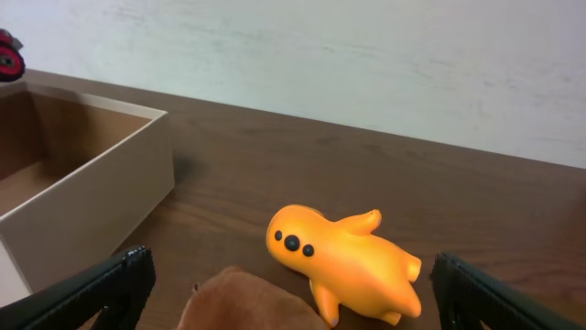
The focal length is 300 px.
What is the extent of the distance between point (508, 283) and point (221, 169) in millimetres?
375

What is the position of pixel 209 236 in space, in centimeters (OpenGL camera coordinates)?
(-8.8, -7.9, -32.2)

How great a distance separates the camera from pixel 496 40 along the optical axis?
1.636 feet

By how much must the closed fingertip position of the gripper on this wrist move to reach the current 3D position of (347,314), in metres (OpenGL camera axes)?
(0.051, -0.100, -0.170)

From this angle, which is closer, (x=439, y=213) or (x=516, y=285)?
(x=516, y=285)

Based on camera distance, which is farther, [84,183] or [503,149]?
[503,149]

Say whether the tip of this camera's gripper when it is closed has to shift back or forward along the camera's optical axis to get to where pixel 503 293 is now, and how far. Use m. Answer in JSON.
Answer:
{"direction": "back", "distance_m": 0.028}

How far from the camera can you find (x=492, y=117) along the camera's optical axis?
1.860 ft

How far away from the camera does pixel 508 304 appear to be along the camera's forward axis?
0.063 meters

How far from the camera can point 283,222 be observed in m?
0.273

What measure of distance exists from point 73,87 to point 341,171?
1.865 ft

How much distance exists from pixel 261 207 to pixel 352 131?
302 millimetres

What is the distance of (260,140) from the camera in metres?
0.515

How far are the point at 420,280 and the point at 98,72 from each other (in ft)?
2.327

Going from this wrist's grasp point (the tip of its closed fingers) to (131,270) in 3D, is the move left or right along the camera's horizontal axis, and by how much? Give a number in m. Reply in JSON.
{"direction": "left", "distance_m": 0.046}

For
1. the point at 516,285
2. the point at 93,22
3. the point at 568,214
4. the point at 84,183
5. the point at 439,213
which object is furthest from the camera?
the point at 93,22

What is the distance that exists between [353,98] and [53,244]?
1.675ft

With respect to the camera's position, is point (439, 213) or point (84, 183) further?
point (439, 213)

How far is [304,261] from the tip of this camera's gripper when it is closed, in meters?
0.170

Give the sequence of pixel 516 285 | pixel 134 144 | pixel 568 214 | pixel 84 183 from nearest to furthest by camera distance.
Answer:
pixel 84 183 → pixel 134 144 → pixel 516 285 → pixel 568 214

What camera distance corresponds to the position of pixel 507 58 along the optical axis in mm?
510

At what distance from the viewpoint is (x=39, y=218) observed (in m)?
0.200

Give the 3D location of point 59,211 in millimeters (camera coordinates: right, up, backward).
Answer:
(-168, -35, -214)

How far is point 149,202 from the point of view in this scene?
0.332 m

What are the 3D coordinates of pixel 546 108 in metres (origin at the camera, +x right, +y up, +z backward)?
(0.473, 0.102, -0.544)

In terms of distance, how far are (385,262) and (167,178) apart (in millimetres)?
260

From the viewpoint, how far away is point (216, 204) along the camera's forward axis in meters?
0.365
